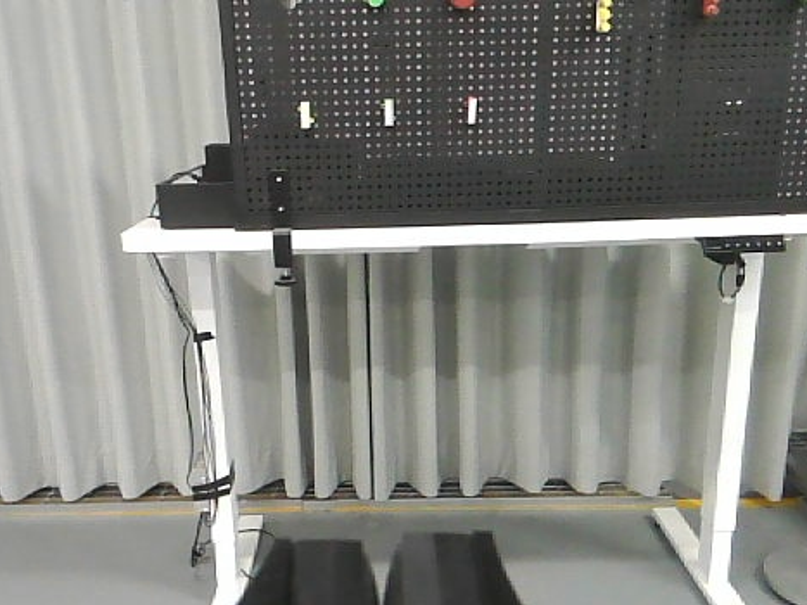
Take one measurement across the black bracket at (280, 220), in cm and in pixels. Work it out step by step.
Real size ≈ 18.0 cm
Edges: (278, 170), (284, 285)
Size in the image = √((284 - 278)² + (285 - 170)²) = 115 px
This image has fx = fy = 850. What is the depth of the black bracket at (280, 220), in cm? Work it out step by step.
Depth = focal length · real size / size in the image = 850 · 18.0 / 115 = 133.0 cm
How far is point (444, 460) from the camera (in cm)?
227.7
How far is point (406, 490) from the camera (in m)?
2.296
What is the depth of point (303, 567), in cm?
10.5
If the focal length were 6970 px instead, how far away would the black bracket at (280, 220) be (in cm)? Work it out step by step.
Depth = focal length · real size / size in the image = 6970 · 18.0 / 115 = 1091.0 cm
